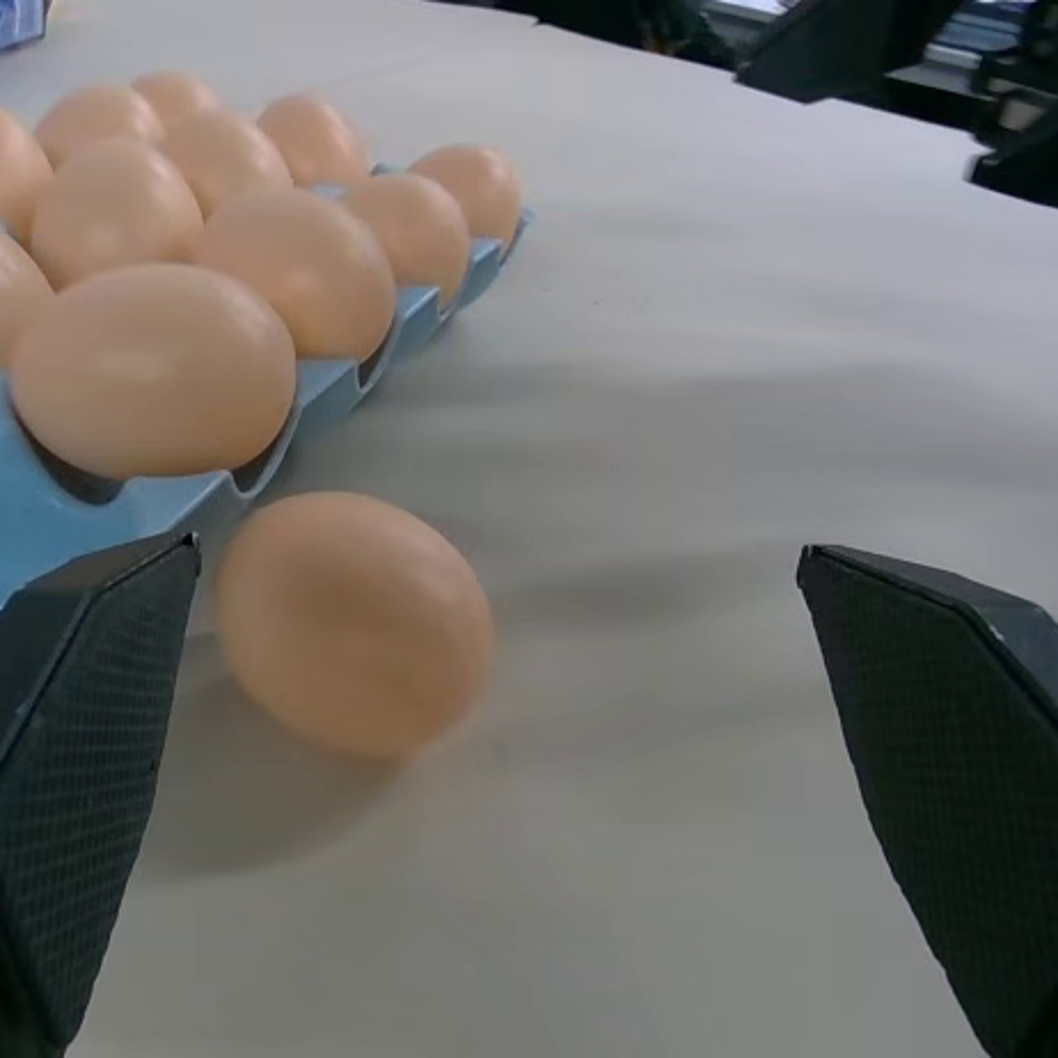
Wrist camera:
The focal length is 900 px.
* **the loose egg width estimate:** 0.05 metres
